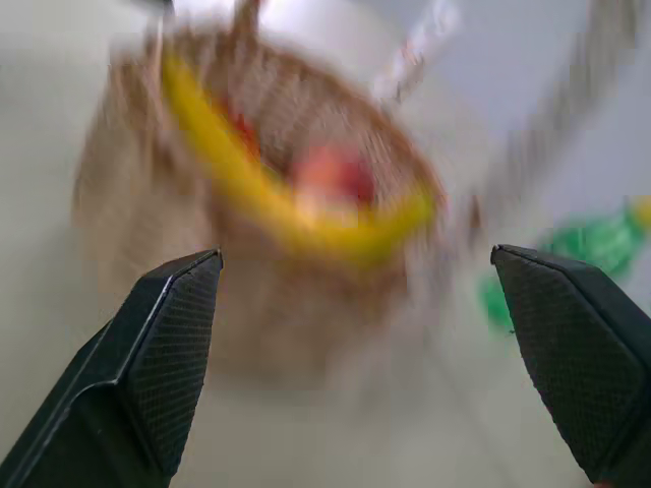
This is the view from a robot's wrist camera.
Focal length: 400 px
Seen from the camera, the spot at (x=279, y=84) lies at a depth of 269 mm.
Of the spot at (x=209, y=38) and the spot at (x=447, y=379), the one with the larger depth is the spot at (x=447, y=379).
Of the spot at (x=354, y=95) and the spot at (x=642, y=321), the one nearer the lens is the spot at (x=642, y=321).
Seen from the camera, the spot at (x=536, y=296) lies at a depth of 83 mm.
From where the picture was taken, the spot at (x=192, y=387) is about 80 mm away.
